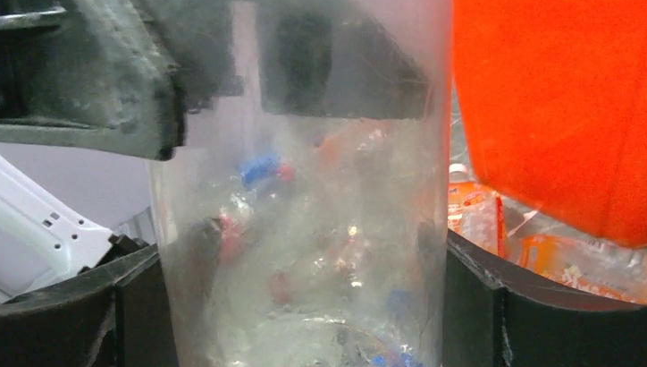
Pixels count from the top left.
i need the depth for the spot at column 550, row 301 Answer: roughly 69 mm
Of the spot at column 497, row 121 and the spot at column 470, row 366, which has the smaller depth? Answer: the spot at column 470, row 366
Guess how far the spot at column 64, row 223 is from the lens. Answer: roughly 440 mm
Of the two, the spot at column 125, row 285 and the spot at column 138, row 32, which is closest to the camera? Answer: the spot at column 138, row 32
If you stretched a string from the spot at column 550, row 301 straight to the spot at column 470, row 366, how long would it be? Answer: roughly 37 mm
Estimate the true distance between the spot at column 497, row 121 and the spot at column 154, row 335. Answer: roughly 438 mm
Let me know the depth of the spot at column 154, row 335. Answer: roughly 102 mm
